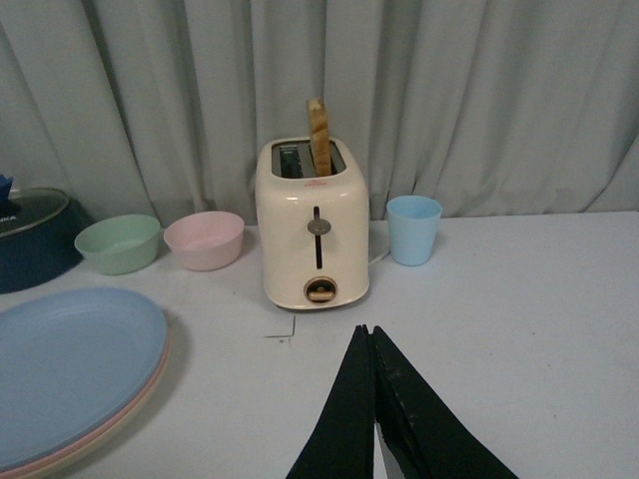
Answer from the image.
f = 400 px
With a horizontal ruler's zero at the left edge of the photo, which has the smaller reading, the cream toaster or the light blue cup?
Answer:
The cream toaster
The blue plate at pixel (70, 364) lands on which side, right or left, if the image is flipped side-to-side?
Answer:
Right
After a pan to centre the dark pot at pixel (30, 240) that goes twice as far as needed, on which side of centre does the dark pot at pixel (30, 240) end up, left or right?
Answer:
Right
With zero at the image's left edge, would a horizontal ruler reading at the light blue cup exceed one at the cream toaster?
Answer:
Yes
